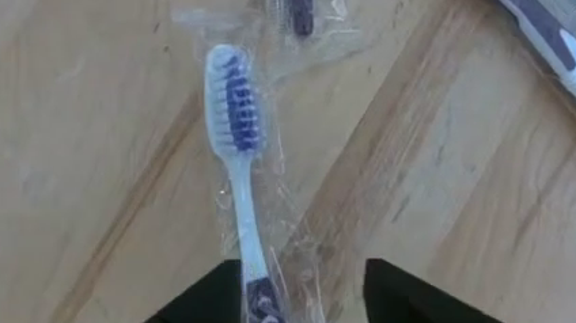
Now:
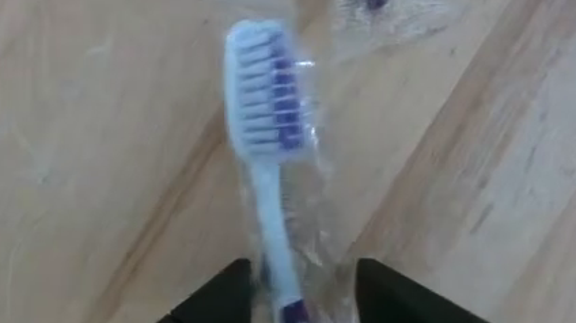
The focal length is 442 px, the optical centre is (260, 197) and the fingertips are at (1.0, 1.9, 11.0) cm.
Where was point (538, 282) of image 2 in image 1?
[450, 260]
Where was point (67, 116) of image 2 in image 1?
[43, 128]
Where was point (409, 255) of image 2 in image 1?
[341, 240]
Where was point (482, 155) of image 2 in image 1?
[399, 155]
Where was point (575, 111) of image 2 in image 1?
[474, 117]
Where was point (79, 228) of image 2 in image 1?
[56, 224]
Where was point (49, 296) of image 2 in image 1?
[30, 286]
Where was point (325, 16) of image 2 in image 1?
[263, 43]
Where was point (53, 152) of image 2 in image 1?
[33, 160]
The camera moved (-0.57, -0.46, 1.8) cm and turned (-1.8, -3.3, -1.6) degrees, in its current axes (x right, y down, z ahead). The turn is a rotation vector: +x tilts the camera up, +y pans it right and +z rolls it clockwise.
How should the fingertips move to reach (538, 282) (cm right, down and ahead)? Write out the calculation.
Match in image 1: (450, 260)
Lens distortion: small
With the camera's turn undone = (450, 260) rotated by (1.8, 3.3, 1.6) degrees = (478, 253)
Shift in x = 478 - 538 = -60 px
Pixels from centre = 478 - 260 = 218 px
Depth = (focal length * move right - pixels from centre * move ahead) / shift = (442 * (-0.57) - 218 * 1.8) / (-60) = (-251.94 - 392.4) / (-60) = -644.34 / (-60) = 10.7 cm
Right of the camera = (x - centre x) * depth / focal length = (538 - 260) * 10.7 / 442 = 6.7 cm
Down from the camera = (y - centre y) * depth / focal length = (282 - 197) * 10.7 / 442 = 2.1 cm
Offset = (right, down, depth) - fingertips = (6.7, 2.1, 10.7) - (1.0, 1.9, 11.0) = (5.7, 0.2, -0.3) cm
Is that point where the fingertips would close? no
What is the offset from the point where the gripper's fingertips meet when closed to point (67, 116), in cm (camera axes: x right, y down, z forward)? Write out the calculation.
Match in image 1: (43, 128)
Lens distortion: small
With the camera's turn undone = (43, 128) rotated by (1.8, 3.3, 1.6) degrees = (75, 110)
Shift in x = 75 - 67 = 8 px, too small to triangulate
Depth ≈ 9.0 cm
Right of the camera = (x - centre x) * depth / focal length = (67 - 260) * 9.0 / 442 = -3.9 cm
Down from the camera = (y - centre y) * depth / focal length = (116 - 197) * 9.0 / 442 = -1.6 cm
Offset = (right, down, depth) - fingertips = (-3.9, -1.6, 9.0) - (1.0, 1.9, 11.0) = (-4.9, -3.5, -2.0) cm
Is that point where the fingertips would close? no
